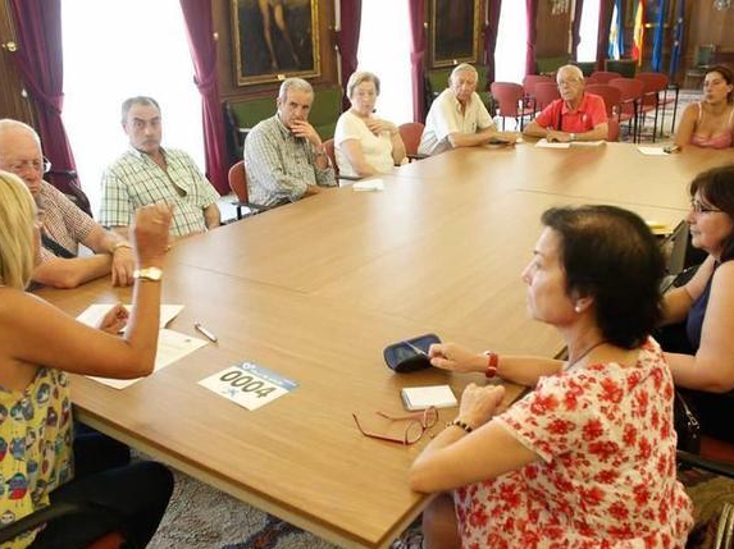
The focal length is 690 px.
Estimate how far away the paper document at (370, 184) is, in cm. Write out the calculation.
Edge pixels: (352, 185), (384, 184)
Real size ≈ 17.5 cm
Apparent size = √((384 − 352)² + (185 − 184)²) = 32 px
Depth = focal length × real size / apparent size = 690 × 17.5 / 32 = 377.3 cm
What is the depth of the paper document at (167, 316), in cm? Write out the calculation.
Edge pixels: (77, 315), (179, 314)
Real size ≈ 30.2 cm
Apparent size = √((179 − 77)² + (315 − 314)²) = 102 px
Depth = focal length × real size / apparent size = 690 × 30.2 / 102 = 204.3 cm
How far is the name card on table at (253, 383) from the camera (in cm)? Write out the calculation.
Edge pixels: (199, 382), (296, 387)
Real size ≈ 22.8 cm
Apparent size = √((296 − 199)² + (387 − 382)²) = 97 px
Depth = focal length × real size / apparent size = 690 × 22.8 / 97 = 162.2 cm
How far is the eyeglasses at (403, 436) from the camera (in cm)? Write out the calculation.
Edge pixels: (354, 424), (439, 420)
Real size ≈ 17.5 cm
Apparent size = √((439 − 354)² + (424 − 420)²) = 85 px
Depth = focal length × real size / apparent size = 690 × 17.5 / 85 = 142.1 cm
